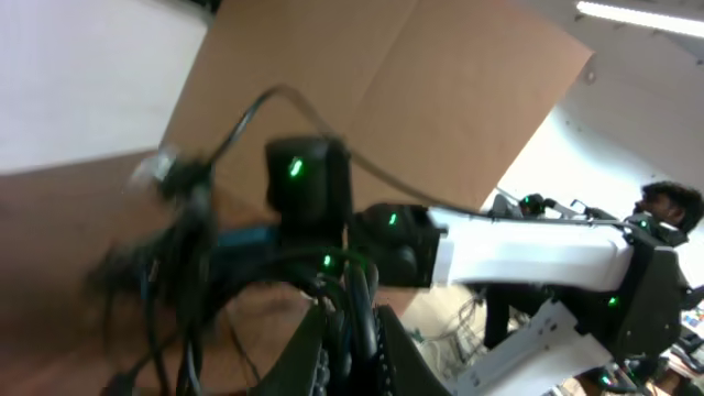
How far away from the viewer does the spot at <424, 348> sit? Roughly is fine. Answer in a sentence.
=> It's 270 centimetres away.
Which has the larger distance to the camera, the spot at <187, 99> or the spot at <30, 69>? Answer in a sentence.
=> The farther one is the spot at <187, 99>.
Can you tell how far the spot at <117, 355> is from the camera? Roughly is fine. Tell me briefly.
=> Close to 45 centimetres.
